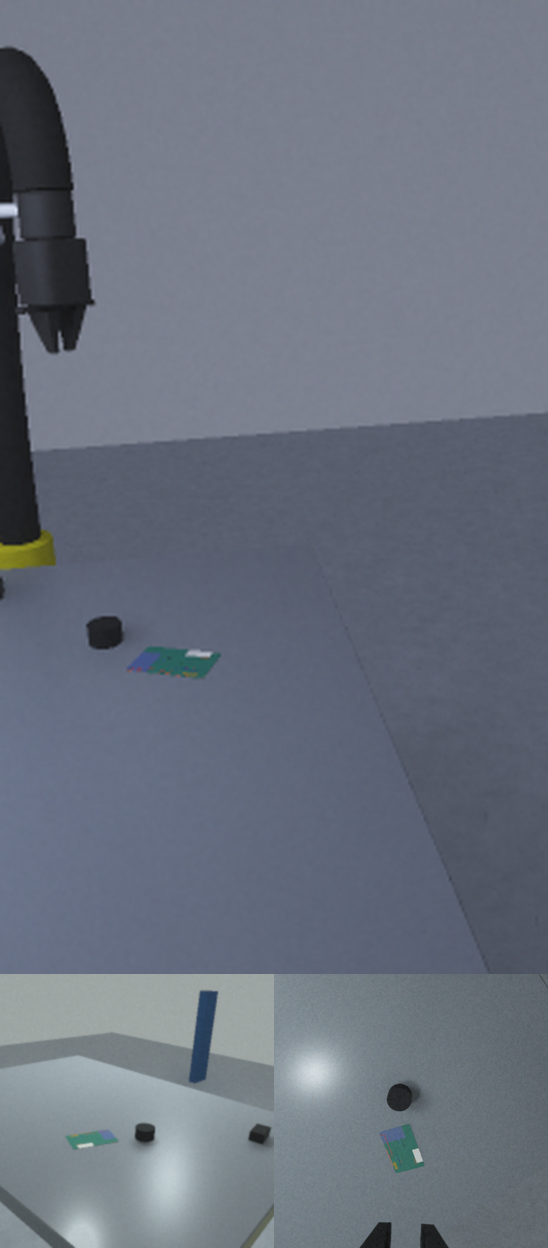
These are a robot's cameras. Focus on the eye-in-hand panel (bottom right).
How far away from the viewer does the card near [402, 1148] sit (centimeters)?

48.7

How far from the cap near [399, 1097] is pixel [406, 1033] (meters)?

0.095

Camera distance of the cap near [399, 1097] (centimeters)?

42.9

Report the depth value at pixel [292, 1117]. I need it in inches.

18.5

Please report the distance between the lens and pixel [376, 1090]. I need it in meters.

0.449

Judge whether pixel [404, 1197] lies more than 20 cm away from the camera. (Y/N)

Y

